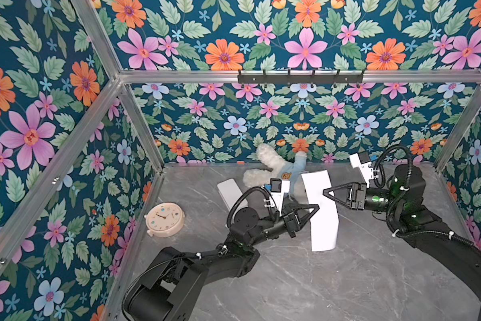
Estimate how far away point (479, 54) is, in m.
0.912
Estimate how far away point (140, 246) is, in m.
1.008
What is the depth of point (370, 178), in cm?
72.1
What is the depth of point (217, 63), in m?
0.927
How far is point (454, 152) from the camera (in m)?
1.178
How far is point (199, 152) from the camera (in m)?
1.215
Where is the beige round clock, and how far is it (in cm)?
(163, 219), 102.4 cm
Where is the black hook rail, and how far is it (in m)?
(264, 78), 0.935 m
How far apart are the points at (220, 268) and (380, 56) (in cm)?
78.8
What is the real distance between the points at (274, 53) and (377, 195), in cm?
54.4
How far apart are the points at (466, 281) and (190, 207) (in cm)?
88.5
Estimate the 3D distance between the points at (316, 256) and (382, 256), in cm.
21.8
